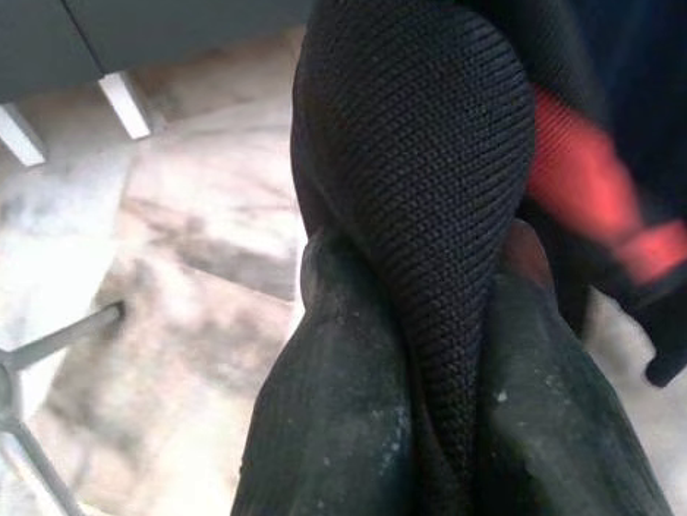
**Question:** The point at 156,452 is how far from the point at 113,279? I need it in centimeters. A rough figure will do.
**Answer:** That's roughly 28 cm.

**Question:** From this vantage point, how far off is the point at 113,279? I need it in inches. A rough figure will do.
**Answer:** It's 35 in away.

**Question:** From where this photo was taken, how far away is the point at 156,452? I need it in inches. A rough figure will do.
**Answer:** 30 in from the camera.

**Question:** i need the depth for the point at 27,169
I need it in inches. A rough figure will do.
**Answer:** That's 41 in.

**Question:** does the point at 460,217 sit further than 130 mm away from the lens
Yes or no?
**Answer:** No

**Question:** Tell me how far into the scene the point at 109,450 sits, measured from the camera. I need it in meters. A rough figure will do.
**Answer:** That's 0.76 m.

